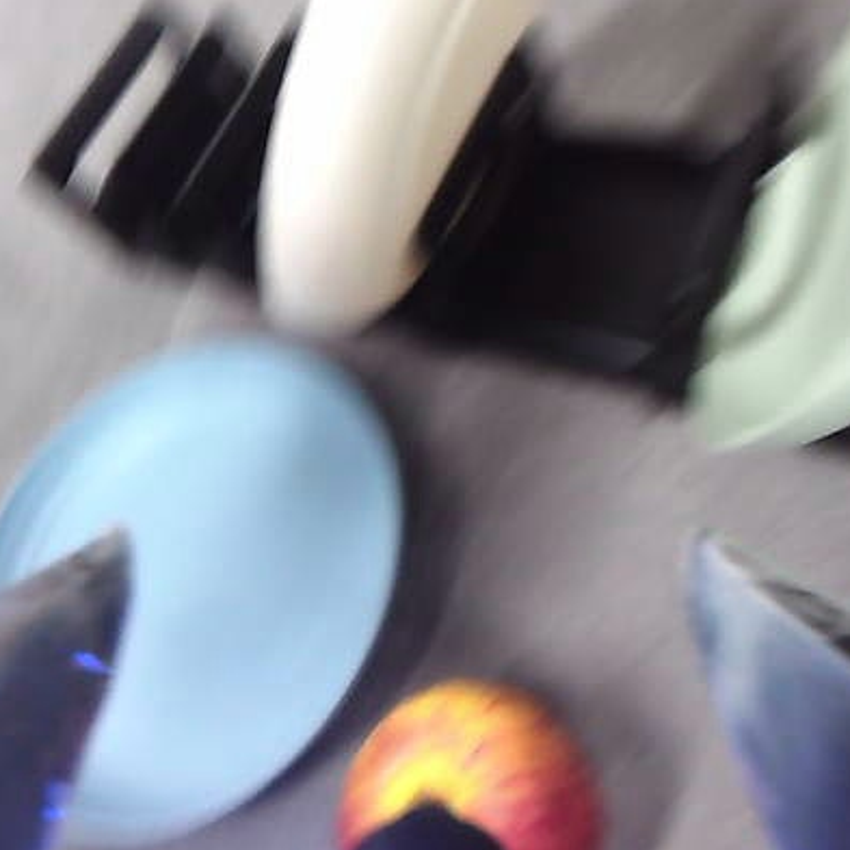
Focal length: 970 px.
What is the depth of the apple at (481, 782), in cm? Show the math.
Actual size ≈ 7.0 cm
Opposite edges: (356, 760), (599, 803)
Size in pixels = √((599 − 356)² + (803 − 760)²) = 247 px
Distance from the camera = focal length × actual size ÷ size in pixels = 970 × 7.0 ÷ 247 = 27.5 cm
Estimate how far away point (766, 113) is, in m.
0.332
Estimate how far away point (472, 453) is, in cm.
38.8
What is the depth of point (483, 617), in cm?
35.4
